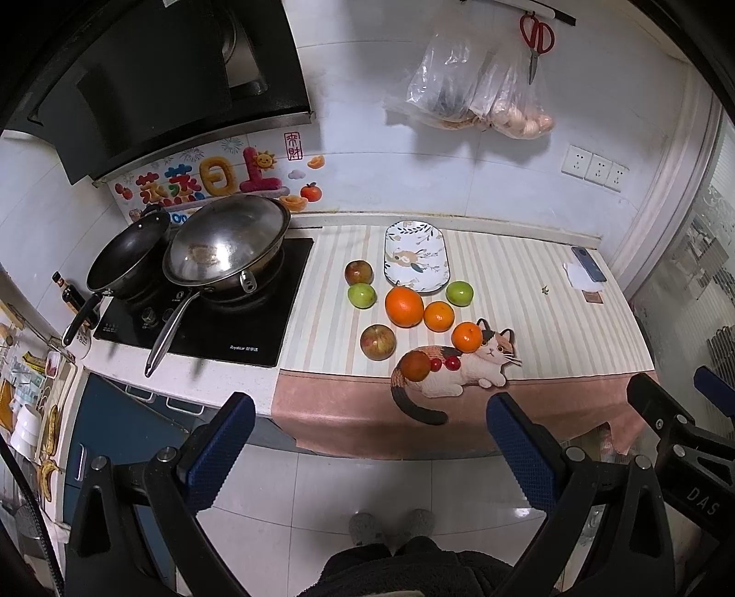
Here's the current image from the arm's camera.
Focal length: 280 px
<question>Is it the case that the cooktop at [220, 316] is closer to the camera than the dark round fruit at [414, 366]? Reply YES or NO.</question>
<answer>NO</answer>
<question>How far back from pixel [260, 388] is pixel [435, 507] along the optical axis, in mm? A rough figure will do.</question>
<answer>Subtracting the depth of pixel [260, 388] from that of pixel [435, 507] gives 469 millimetres.</answer>
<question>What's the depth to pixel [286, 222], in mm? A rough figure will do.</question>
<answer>The camera sees pixel [286, 222] at a depth of 582 millimetres.</answer>
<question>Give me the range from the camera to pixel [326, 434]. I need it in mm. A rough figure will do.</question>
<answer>In camera coordinates, pixel [326, 434] has a depth of 521 millimetres.</answer>
